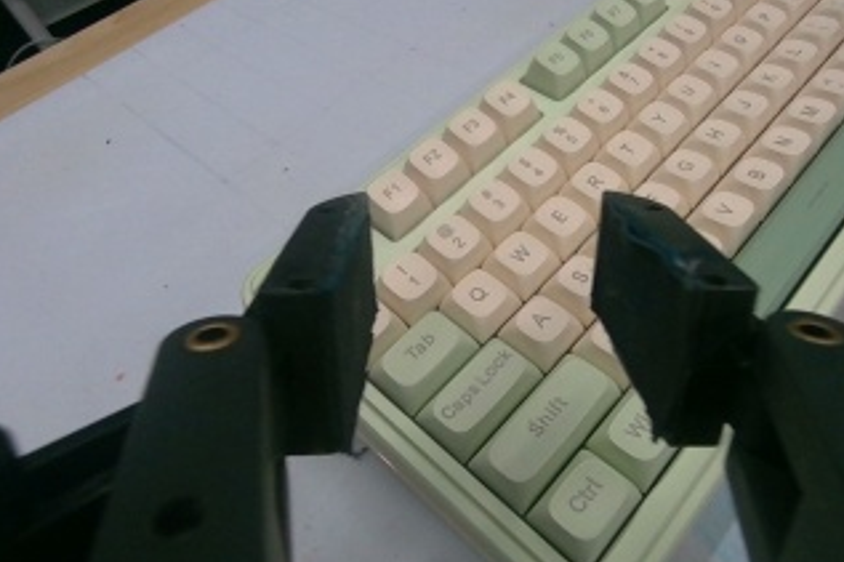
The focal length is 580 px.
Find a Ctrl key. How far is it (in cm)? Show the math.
Position in the image: (579, 515)
Endpoints: (557, 544), (616, 471)
Size in pixels = √((616 − 557)² + (544 − 471)²) = 94 px
Physical size ≈ 2.1 cm
Distance from the camera = focal length × physical size / size in pixels = 580 × 2.1 / 94 = 13.0 cm
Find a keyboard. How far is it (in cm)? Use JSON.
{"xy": [754, 91], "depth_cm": 20.8}
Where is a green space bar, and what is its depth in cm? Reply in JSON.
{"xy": [802, 225], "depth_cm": 17.0}
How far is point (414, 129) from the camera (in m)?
0.26
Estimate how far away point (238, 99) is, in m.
0.29
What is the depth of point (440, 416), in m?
0.15
